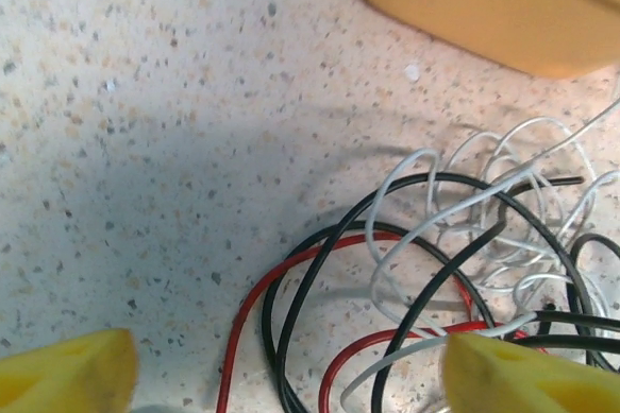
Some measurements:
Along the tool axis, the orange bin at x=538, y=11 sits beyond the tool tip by 0.086 m.
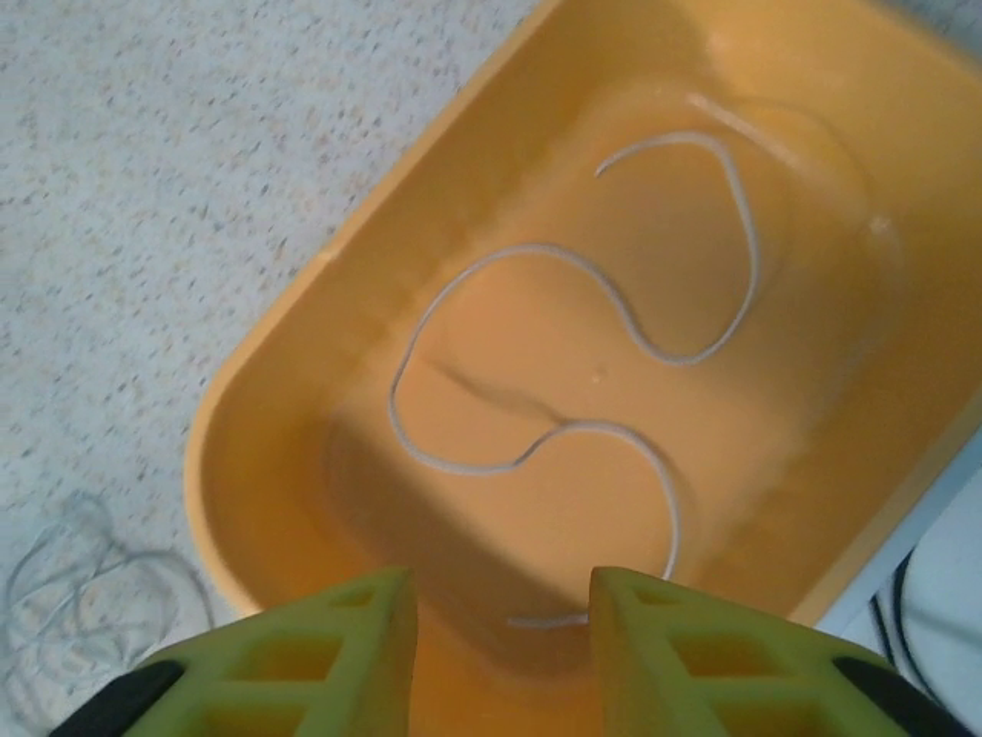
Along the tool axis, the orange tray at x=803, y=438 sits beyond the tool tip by 0.109 m.
